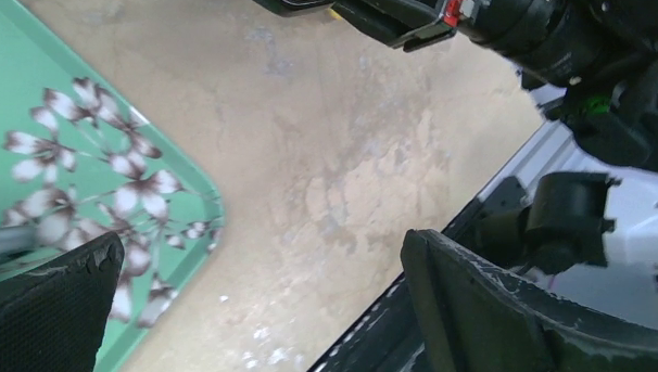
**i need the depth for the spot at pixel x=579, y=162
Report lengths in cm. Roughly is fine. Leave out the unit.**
71

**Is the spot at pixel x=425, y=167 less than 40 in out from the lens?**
yes

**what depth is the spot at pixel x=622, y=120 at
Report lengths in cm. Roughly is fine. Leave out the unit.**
30

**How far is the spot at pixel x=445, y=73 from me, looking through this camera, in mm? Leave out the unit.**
600

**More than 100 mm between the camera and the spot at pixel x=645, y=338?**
no

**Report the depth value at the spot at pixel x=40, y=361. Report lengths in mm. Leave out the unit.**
98

